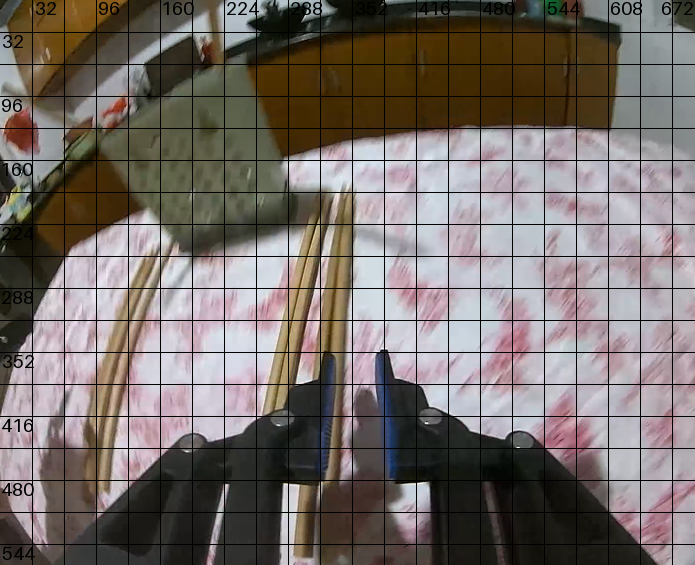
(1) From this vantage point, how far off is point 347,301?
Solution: About 185 millimetres.
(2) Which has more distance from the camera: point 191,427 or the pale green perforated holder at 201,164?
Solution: The pale green perforated holder at 201,164.
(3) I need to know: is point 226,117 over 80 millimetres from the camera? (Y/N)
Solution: Y.
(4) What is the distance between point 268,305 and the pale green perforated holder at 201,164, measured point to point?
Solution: About 122 millimetres.
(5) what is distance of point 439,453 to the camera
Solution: About 64 millimetres.
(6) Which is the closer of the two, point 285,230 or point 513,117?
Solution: Point 285,230.
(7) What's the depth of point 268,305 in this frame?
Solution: About 197 millimetres.
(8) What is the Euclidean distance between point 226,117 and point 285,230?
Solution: About 108 millimetres.
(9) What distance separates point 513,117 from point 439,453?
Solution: About 1565 millimetres.
